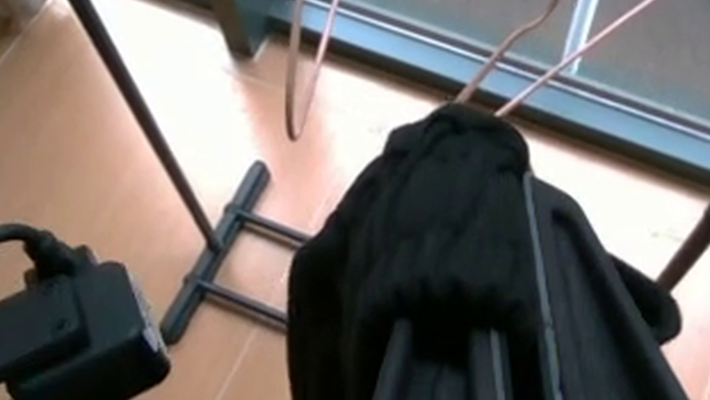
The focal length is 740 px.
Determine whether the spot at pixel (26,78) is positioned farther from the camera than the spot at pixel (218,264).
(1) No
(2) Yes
(2)
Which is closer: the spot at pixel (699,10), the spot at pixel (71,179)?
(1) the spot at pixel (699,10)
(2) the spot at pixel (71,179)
(1)
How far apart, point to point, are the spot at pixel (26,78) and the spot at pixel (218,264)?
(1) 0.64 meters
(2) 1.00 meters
(1)
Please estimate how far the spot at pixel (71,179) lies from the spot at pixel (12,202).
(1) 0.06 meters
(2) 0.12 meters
(2)
